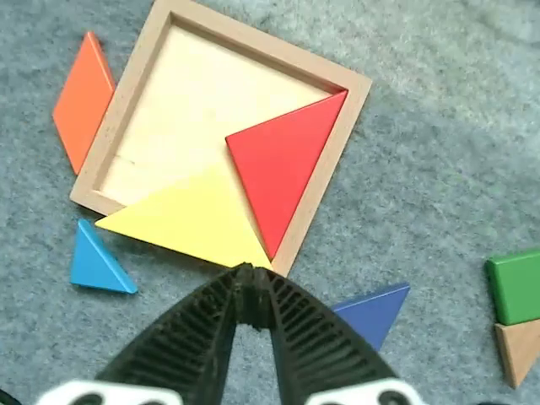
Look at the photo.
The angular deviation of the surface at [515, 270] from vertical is 89 deg.
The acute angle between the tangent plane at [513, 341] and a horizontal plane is 2 deg.
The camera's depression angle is 89 deg.
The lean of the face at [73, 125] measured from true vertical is 89 deg.
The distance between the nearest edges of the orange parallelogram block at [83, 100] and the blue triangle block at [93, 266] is 1 inch.
